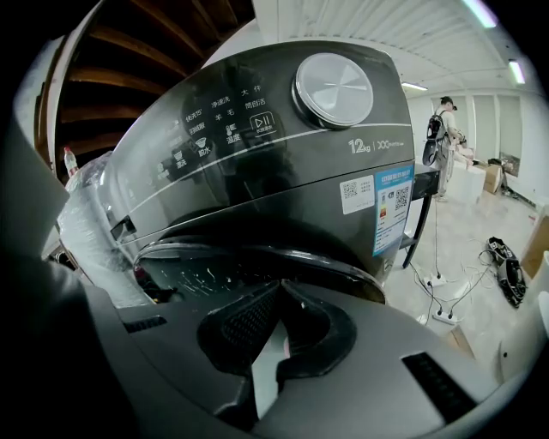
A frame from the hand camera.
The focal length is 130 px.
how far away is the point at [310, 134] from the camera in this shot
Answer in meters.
0.091 m
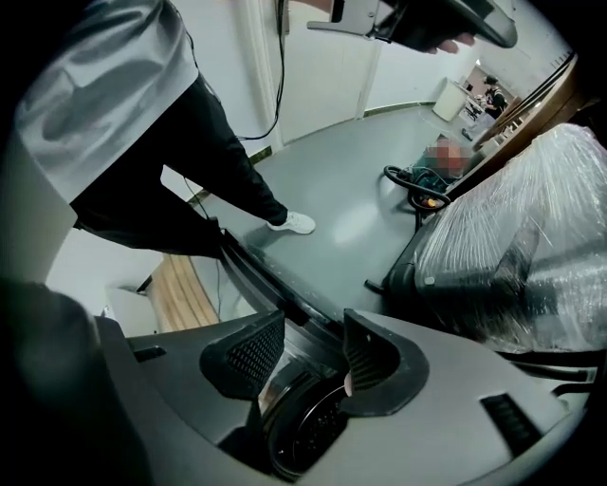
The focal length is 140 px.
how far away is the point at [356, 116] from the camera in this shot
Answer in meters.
1.195 m
